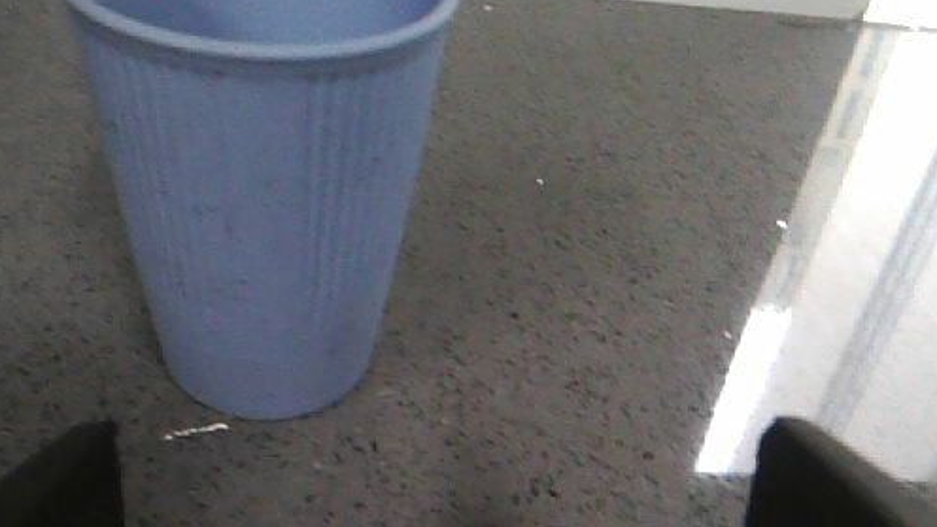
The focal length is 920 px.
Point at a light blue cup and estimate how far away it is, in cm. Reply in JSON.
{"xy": [278, 19], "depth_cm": 23.6}
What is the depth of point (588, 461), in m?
0.236
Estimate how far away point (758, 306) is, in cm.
29.8
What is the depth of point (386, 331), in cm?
26.6
